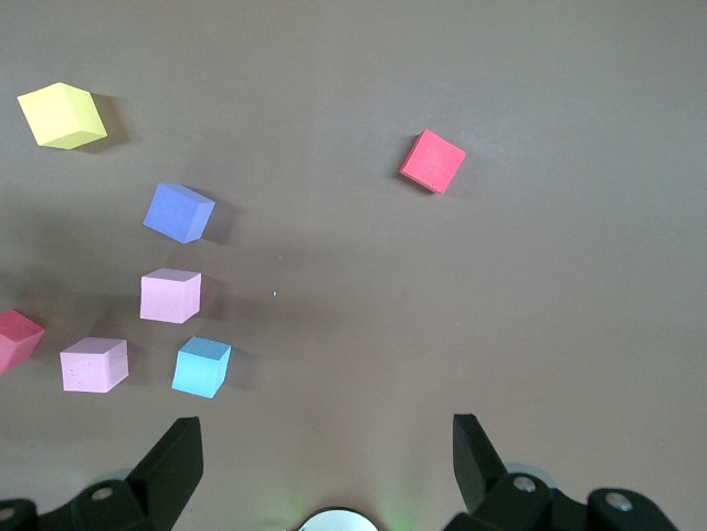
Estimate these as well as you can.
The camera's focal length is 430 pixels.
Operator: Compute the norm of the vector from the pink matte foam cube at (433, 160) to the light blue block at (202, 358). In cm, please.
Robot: It's about 41.3 centimeters.
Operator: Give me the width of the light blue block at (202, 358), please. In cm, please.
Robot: That'd be about 7.0 centimeters.
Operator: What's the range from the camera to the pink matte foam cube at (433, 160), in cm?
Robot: Its depth is about 54.1 centimeters.
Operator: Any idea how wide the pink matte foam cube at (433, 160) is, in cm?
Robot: That'd be about 6.2 centimeters.
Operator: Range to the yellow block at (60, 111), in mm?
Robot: It's 537 millimeters away.
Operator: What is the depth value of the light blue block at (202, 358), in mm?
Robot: Roughly 598 millimeters from the viewpoint.
